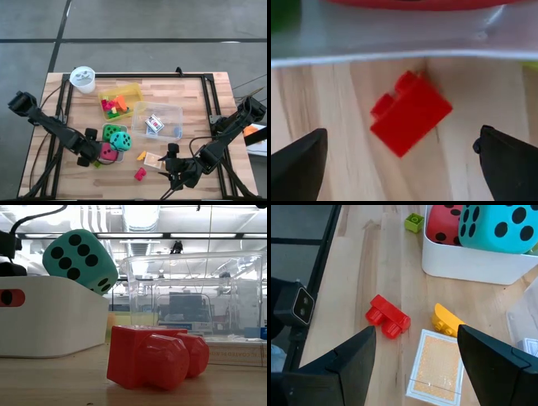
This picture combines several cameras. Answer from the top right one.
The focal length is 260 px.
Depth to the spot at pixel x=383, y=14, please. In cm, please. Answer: Approx. 13 cm.
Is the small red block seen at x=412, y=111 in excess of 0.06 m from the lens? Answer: Yes.
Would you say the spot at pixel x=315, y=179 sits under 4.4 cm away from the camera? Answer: No.
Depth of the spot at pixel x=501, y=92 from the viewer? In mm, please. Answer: Approx. 140 mm.
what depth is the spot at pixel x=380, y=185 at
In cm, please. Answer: Approx. 15 cm.
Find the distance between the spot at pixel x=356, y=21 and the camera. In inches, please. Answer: Approx. 5 in.
